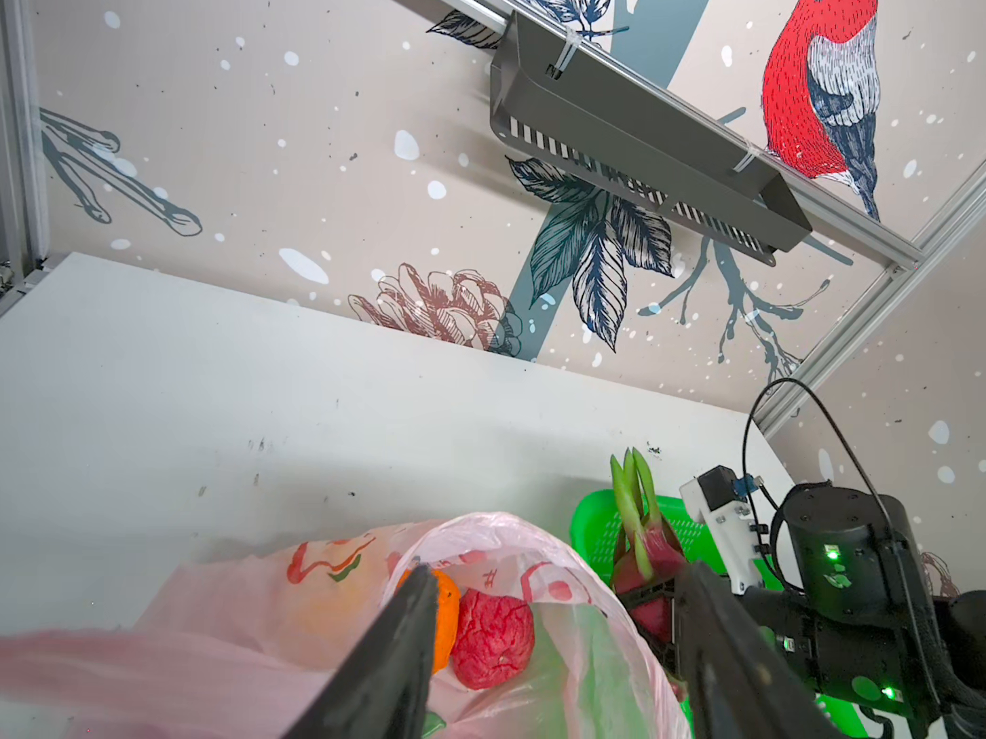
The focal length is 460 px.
(1) Mirror the photo across its vertical centre line. From the bumpy red fruit @ [494, 640], which way is the dragon fruit @ [648, 552] now, right or left?
A) left
B) right
Solution: A
(2) If the image were flipped left-to-right, on which side of the bumpy red fruit @ [494, 640] would the dragon fruit @ [648, 552] be, left or right?
A) right
B) left
Solution: B
